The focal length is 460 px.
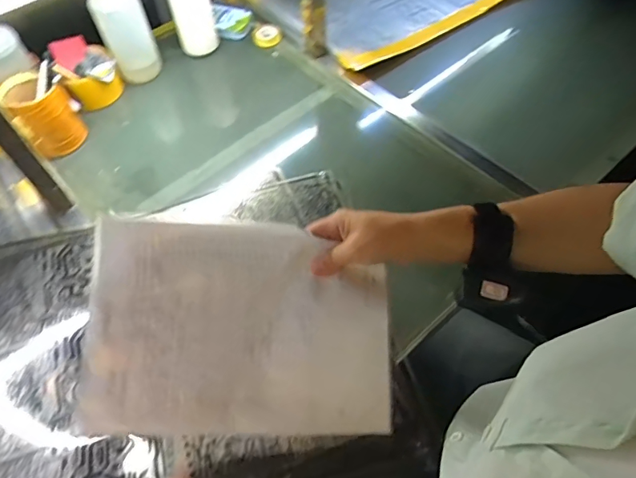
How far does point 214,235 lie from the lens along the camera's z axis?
1.585 feet

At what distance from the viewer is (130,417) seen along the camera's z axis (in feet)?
1.514

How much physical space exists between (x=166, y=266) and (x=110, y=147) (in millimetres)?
456

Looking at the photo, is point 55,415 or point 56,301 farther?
point 56,301

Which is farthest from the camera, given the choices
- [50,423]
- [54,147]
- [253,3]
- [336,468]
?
[253,3]

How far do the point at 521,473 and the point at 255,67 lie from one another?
81.3 cm

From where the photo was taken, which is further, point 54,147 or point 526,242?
point 54,147

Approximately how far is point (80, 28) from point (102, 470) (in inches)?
25.51

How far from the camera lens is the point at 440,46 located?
1408mm

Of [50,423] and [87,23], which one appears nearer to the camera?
[50,423]

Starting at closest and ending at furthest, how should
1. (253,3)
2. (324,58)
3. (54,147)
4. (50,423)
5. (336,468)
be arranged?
(336,468), (50,423), (54,147), (324,58), (253,3)

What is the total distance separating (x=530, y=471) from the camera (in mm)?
276

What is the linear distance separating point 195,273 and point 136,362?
0.346 ft

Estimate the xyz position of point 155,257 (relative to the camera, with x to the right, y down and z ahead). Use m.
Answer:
(-0.168, 0.020, 0.478)

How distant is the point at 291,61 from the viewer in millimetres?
866

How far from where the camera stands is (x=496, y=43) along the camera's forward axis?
1455 millimetres

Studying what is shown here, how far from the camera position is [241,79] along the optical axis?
92.2cm

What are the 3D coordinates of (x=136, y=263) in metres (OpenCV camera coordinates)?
(-0.187, 0.025, 0.475)

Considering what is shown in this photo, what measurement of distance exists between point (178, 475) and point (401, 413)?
0.754 ft

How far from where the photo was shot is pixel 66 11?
2.325 feet

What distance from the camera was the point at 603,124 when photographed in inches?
56.74

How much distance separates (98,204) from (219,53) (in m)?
0.390

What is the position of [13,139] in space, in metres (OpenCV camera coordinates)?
(-0.361, -0.117, 0.547)
